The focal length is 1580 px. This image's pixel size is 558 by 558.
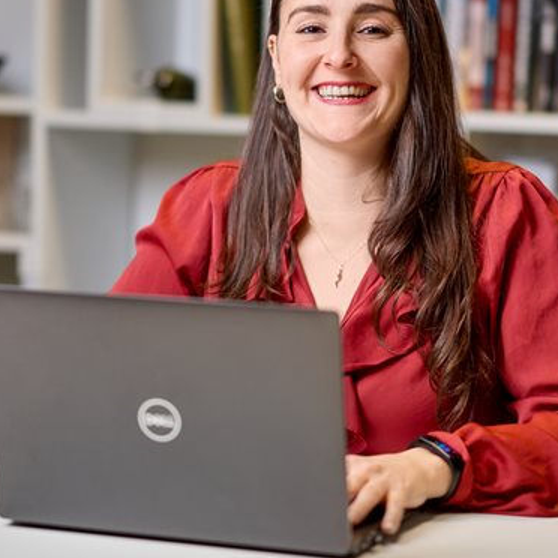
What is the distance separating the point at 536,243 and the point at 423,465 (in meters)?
0.41

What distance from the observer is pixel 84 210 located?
3.39m

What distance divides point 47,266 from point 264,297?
1453 mm

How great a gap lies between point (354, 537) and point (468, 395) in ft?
1.51

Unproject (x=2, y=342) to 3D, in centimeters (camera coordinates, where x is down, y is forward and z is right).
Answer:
(6, 139, -24)

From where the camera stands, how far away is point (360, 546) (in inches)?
53.1

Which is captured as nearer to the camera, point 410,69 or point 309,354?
point 309,354

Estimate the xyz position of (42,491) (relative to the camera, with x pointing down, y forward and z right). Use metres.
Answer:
(0.19, 1.42, -0.21)

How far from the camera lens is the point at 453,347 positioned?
5.77 ft

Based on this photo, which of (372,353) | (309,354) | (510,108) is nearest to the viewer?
(309,354)

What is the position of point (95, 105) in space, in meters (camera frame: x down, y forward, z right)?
(-0.35, 3.19, -0.37)

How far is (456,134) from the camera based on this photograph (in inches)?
75.2

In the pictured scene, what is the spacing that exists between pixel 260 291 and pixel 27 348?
1.88 feet

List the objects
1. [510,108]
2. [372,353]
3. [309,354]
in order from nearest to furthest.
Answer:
[309,354], [372,353], [510,108]

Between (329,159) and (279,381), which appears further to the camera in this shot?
(329,159)

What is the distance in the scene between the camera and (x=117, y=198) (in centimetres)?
351

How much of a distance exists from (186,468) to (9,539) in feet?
0.60

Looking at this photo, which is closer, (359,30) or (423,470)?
(423,470)

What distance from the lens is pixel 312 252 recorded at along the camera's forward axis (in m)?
1.93

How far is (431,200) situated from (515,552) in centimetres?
59

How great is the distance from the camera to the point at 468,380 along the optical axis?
177cm

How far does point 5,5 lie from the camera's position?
12.0 ft

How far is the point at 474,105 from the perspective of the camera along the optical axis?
2982 mm
